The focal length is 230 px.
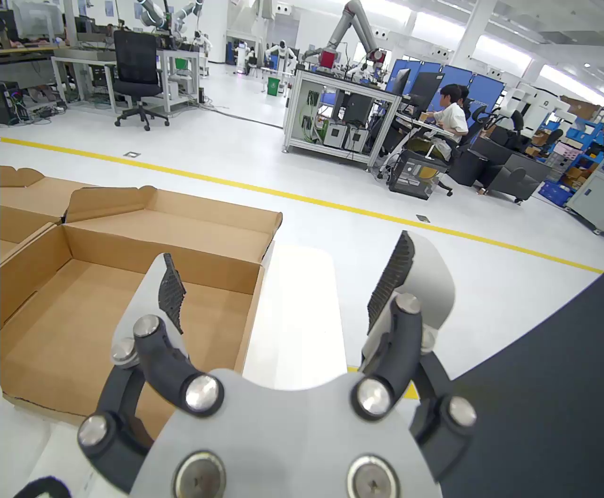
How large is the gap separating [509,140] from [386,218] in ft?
9.470

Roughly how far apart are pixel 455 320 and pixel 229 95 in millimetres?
5360

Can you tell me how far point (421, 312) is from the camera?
0.080m

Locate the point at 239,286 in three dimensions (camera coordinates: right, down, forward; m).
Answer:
(-0.080, 0.073, 0.363)

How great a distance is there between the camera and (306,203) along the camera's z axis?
2.066 metres

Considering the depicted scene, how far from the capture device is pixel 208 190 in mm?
1938

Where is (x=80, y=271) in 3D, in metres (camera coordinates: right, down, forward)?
(-0.329, 0.048, 0.348)

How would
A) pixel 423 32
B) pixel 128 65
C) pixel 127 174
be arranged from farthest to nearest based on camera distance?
pixel 423 32 → pixel 128 65 → pixel 127 174

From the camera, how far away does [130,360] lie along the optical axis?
0.074 m

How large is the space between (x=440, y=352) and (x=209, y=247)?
1424 millimetres

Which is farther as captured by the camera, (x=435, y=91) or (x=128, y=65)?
(x=128, y=65)

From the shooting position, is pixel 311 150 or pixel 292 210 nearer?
pixel 292 210

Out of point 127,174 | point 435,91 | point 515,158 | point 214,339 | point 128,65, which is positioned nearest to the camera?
point 214,339

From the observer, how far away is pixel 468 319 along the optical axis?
140.4 cm

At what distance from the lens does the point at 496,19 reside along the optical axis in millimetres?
4326

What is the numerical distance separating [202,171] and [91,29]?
11.935 feet

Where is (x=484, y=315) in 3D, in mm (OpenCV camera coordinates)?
(1347, 509, 1456)

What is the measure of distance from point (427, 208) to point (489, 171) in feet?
6.210

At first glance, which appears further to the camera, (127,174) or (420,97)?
(420,97)

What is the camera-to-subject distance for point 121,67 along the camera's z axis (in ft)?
8.269

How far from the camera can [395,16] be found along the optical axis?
16.262 ft

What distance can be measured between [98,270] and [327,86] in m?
2.951

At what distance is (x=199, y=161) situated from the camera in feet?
7.545
